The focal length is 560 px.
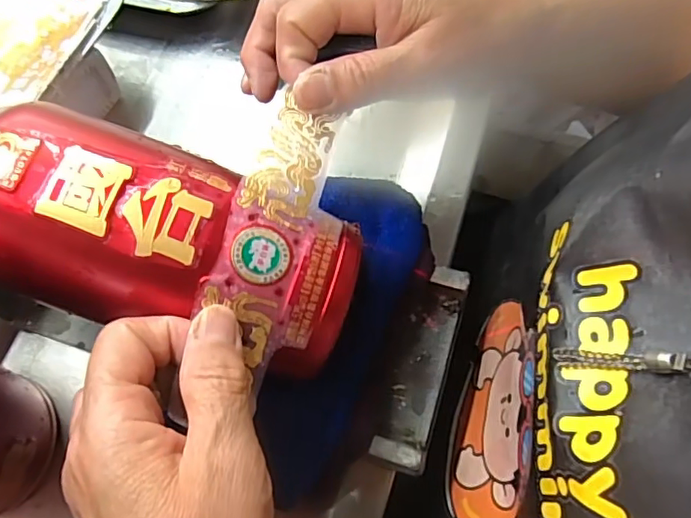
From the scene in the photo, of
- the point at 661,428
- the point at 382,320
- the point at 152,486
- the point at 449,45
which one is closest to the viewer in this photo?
the point at 152,486

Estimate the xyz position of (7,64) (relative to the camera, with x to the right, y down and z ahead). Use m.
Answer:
(-0.213, -0.123, 0.324)

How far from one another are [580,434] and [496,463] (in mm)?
105

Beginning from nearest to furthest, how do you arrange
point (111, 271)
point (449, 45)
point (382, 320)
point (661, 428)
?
1. point (661, 428)
2. point (111, 271)
3. point (449, 45)
4. point (382, 320)

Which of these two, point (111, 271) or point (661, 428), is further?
point (111, 271)

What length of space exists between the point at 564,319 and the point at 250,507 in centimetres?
14.2

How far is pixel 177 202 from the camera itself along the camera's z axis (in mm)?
205

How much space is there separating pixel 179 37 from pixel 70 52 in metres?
0.11

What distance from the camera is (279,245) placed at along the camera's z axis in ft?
0.70

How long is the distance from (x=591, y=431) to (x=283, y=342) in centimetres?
11.2

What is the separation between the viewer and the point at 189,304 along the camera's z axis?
0.21m

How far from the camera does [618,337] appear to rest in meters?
0.22

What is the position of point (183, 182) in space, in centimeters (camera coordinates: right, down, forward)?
(-6.4, -3.0, 21.2)

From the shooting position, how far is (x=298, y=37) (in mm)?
238

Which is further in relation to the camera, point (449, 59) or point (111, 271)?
point (449, 59)

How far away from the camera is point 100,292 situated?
0.21 metres

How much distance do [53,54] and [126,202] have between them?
0.17m

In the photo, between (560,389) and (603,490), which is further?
(560,389)

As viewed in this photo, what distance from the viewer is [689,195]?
193mm

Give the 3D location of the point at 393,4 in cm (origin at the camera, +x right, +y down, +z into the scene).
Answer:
(1.9, -10.6, 23.2)

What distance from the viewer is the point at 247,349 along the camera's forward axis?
0.21 m

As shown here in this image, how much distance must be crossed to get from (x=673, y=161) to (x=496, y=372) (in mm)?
162

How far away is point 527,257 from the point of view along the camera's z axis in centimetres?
31.2
